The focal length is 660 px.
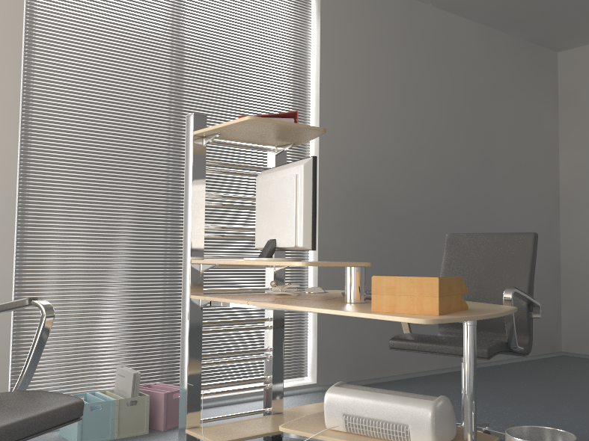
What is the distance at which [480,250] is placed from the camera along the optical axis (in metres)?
3.44

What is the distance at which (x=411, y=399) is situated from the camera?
2239 millimetres

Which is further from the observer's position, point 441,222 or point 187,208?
point 441,222

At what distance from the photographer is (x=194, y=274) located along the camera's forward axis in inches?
119

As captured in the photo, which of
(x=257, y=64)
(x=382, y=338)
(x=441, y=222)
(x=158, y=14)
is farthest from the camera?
(x=441, y=222)

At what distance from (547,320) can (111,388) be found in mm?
4291

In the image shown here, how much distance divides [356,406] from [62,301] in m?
1.93

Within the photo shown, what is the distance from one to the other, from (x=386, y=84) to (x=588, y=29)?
7.32 feet

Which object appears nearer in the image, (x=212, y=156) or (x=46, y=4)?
(x=46, y=4)

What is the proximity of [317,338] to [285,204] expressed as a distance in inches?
80.4

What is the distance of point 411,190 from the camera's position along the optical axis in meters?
5.20

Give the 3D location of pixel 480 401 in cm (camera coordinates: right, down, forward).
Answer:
(119, 116, 427)

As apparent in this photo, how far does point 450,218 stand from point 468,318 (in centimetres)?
355

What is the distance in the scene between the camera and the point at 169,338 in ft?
13.0

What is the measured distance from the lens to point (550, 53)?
652 cm

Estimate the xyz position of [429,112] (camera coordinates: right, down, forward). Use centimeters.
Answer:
(109, -88, 537)

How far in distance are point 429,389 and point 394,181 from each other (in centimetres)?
156

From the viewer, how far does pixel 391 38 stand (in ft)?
16.8

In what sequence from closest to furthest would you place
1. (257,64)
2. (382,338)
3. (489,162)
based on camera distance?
(257,64) → (382,338) → (489,162)

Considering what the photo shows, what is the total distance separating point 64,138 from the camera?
3.61 meters

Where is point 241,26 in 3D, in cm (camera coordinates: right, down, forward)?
(-35, -128, 435)

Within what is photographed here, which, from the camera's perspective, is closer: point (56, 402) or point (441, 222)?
point (56, 402)

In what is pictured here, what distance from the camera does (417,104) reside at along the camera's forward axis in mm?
5283
